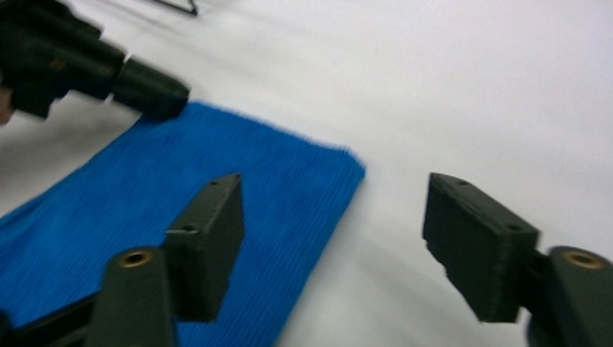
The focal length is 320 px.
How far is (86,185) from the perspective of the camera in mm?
179

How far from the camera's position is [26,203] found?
0.577ft

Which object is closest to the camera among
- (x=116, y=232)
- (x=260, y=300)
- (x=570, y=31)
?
(x=260, y=300)

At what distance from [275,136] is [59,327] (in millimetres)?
133

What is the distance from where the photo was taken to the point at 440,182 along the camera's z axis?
9.1 centimetres

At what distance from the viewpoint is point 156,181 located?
0.572 feet

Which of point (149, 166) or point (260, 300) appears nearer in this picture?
point (260, 300)

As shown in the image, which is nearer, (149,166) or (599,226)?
(599,226)

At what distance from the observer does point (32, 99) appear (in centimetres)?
17.2

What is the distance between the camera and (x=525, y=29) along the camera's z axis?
220mm

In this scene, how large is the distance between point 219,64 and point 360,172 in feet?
0.508

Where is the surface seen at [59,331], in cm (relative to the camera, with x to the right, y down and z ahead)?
(-4.8, 3.1, 6.1)

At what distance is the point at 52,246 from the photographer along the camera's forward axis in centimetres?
16.0

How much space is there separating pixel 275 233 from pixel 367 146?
0.246 ft

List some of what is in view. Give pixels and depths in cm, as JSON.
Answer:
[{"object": "cloth", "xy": [179, 190], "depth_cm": 17.0}]

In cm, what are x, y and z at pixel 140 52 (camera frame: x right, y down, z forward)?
(-14.4, -10.5, 27.3)

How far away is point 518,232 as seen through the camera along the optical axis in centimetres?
6.5

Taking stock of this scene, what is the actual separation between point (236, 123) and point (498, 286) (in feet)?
0.524
